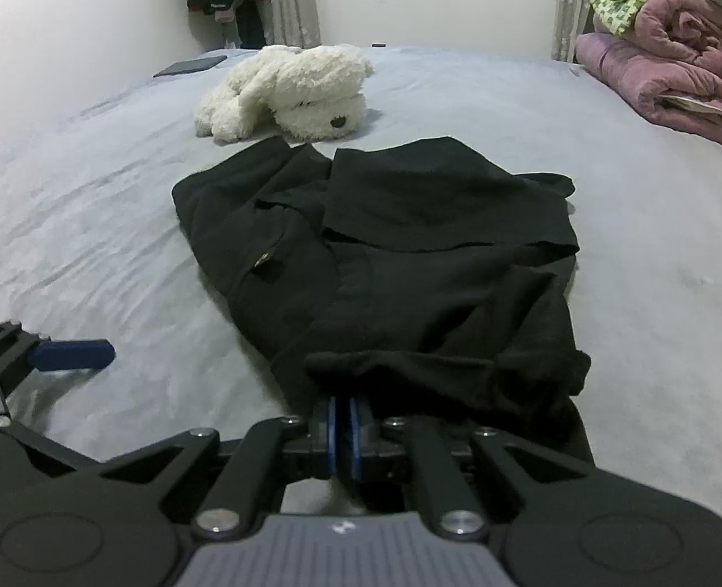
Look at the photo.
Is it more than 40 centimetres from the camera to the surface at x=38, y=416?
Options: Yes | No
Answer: No
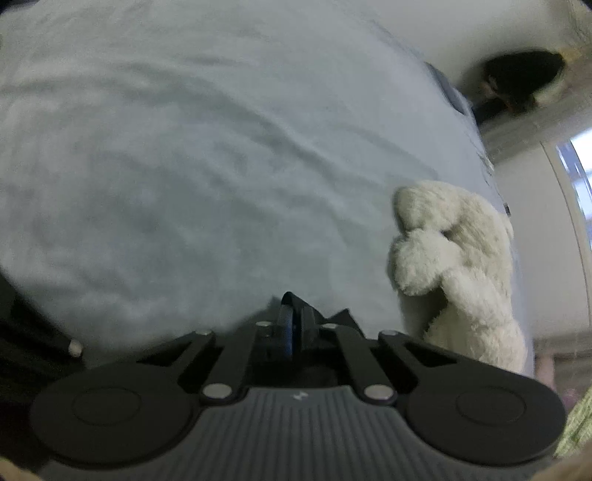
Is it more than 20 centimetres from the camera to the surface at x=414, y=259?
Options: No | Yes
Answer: Yes
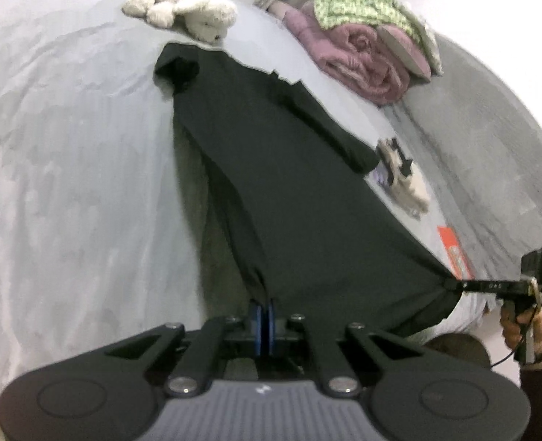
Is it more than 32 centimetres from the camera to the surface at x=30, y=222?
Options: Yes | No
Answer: No
